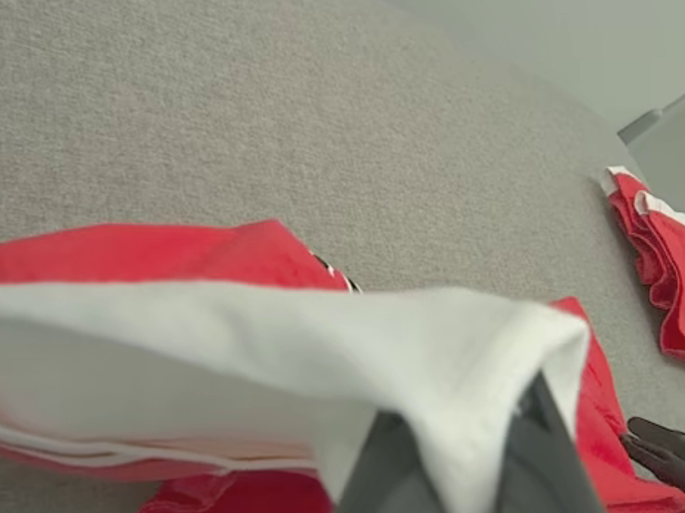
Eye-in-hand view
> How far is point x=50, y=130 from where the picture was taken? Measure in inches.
Point x=50, y=130 sits about 10.8in away.
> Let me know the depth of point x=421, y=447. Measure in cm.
7.2cm from the camera.
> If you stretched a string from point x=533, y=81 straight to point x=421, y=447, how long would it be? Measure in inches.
I'd say 24.2in.
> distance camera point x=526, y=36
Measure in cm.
Around 100.7cm.
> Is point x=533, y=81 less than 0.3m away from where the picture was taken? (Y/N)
N
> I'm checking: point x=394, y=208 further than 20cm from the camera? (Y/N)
Y
